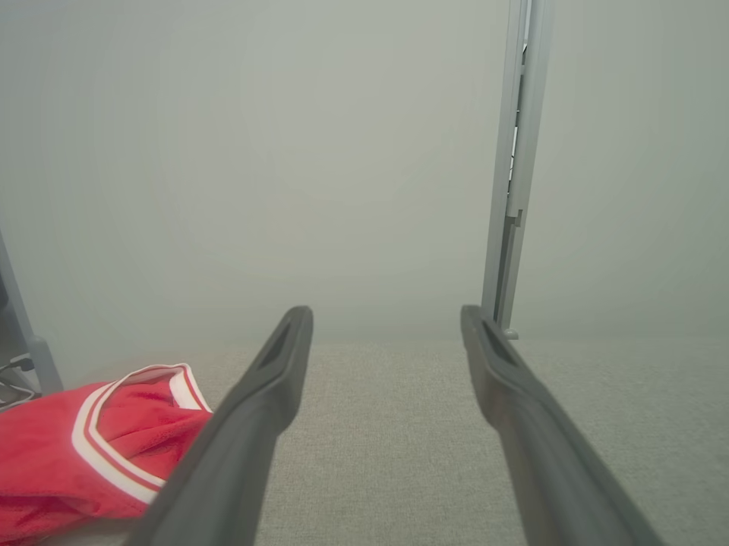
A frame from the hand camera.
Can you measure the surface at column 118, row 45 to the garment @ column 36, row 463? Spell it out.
Sixty-eight centimetres

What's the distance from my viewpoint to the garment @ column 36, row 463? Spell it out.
Twenty-four centimetres

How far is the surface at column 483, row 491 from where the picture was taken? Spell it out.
Twenty-five centimetres

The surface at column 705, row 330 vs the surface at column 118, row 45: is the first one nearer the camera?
No

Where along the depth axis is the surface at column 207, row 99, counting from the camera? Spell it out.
Sixty-seven centimetres

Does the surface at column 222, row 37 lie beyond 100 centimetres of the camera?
No

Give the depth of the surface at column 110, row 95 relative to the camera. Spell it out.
Sixty-seven centimetres

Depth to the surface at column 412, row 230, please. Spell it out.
Seventy-three centimetres

